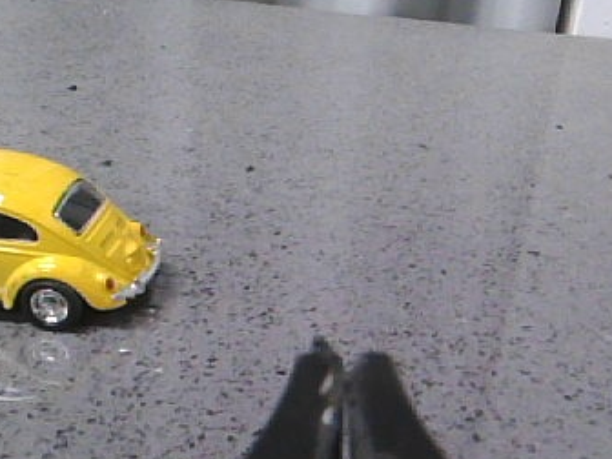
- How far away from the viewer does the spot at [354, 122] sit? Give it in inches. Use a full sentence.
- Along the camera's viewing axis, the spot at [354, 122] is 18 inches out.
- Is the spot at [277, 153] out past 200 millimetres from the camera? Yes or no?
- yes
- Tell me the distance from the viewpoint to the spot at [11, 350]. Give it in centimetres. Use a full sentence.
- Relative to the camera, the spot at [11, 350] sits at a depth of 26 centimetres.
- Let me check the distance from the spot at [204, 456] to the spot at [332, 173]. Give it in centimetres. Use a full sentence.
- The segment joining the spot at [204, 456] and the spot at [332, 173] has a length of 18 centimetres.
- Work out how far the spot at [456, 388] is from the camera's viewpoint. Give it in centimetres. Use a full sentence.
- The distance from the camera to the spot at [456, 388] is 26 centimetres.
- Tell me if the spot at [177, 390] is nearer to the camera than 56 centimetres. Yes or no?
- yes
